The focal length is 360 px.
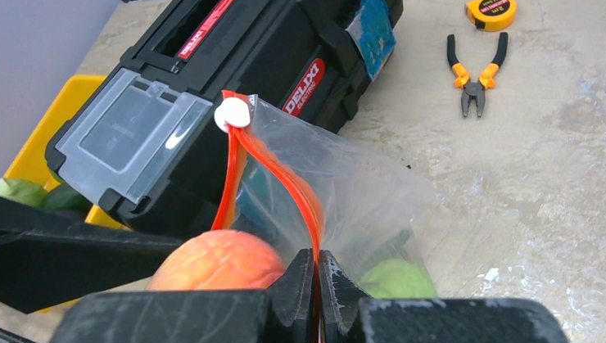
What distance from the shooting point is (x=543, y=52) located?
17.41 inches

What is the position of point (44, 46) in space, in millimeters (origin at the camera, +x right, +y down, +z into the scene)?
(-548, -266, 774)

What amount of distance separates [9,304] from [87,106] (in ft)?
0.860

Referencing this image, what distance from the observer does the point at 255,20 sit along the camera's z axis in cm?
33.3

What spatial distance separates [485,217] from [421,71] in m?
0.225

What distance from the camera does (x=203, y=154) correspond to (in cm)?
30.2

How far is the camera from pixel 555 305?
1.069ft

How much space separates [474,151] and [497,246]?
0.381 feet

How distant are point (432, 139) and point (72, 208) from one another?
53.8 cm

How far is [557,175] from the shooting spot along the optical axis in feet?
1.227

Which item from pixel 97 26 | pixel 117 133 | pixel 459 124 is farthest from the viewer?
pixel 97 26

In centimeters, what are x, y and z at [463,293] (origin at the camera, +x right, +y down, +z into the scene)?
(16.7, 12.6, 35.9)

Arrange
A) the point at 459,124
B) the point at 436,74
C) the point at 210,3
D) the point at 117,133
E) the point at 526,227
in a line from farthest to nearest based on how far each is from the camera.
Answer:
the point at 436,74 → the point at 459,124 → the point at 210,3 → the point at 526,227 → the point at 117,133

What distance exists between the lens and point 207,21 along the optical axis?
36.2 cm

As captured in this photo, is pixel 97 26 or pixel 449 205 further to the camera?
pixel 97 26

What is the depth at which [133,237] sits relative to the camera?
0.151 meters

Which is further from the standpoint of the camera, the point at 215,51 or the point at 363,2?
the point at 363,2

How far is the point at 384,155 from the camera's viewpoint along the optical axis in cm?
45.2

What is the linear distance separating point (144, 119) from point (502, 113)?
404mm

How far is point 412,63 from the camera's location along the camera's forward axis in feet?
1.661

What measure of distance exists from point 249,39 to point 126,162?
0.152 metres

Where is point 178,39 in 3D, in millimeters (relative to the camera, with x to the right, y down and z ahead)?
(-133, -141, 383)

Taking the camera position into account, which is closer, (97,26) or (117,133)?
(117,133)
